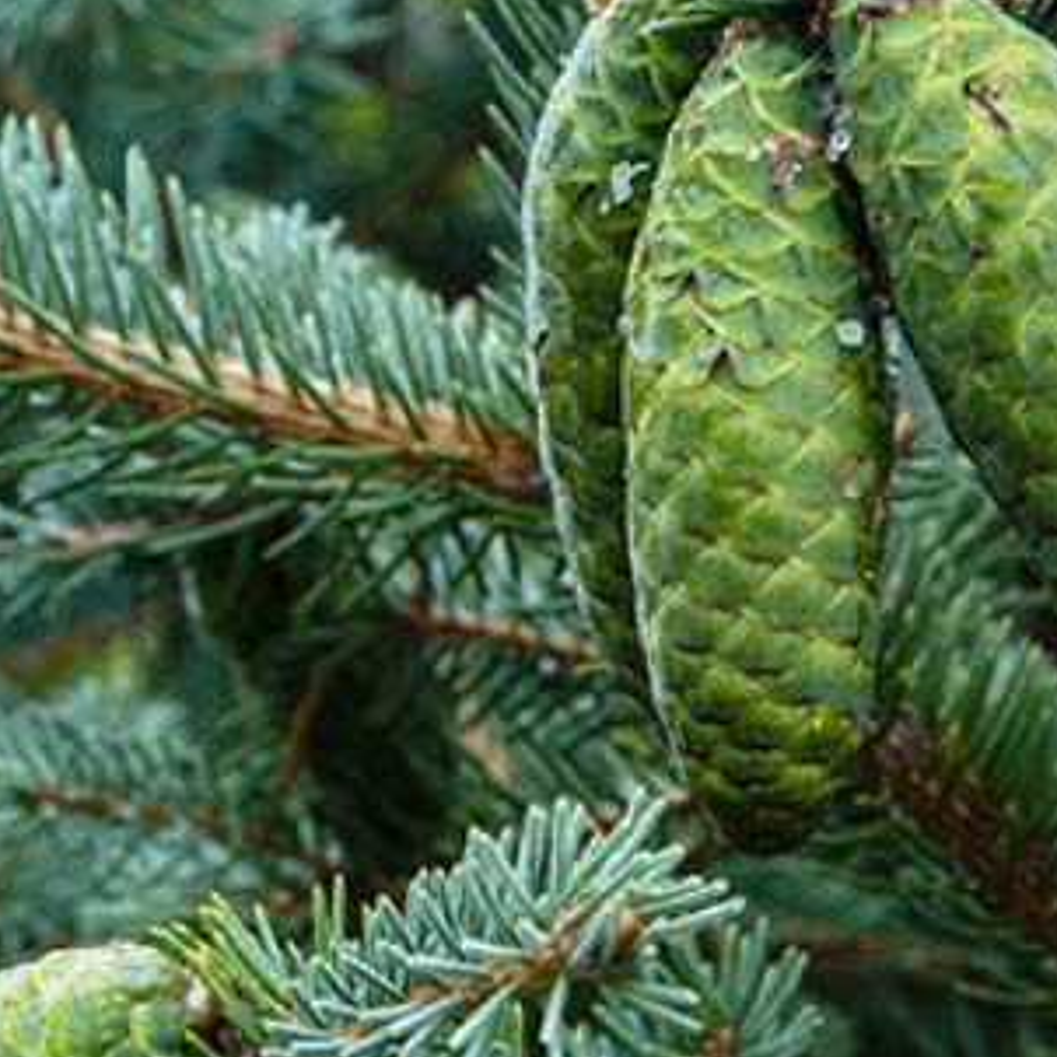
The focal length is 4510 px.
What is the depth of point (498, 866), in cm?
45.7
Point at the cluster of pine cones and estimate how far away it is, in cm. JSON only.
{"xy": [792, 341], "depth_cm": 44.9}
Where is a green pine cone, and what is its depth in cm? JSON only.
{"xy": [757, 449], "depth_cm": 44.3}
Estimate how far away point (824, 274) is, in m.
0.454
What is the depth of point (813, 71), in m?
0.463
